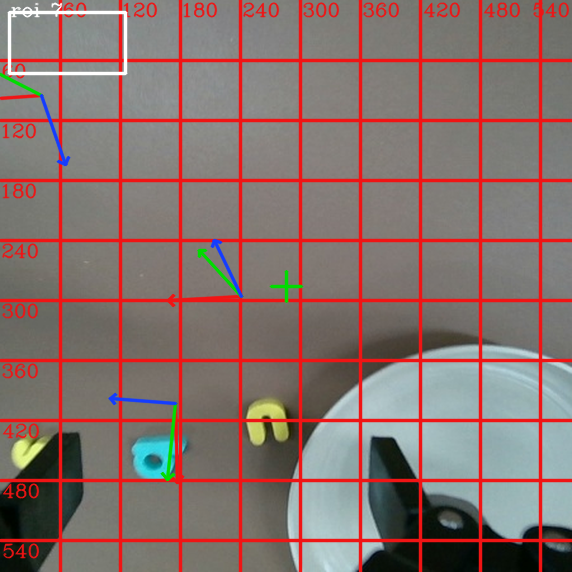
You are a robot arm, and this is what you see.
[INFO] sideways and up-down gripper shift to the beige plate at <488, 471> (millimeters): right: 142; down: 70
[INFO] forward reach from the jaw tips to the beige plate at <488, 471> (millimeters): 109
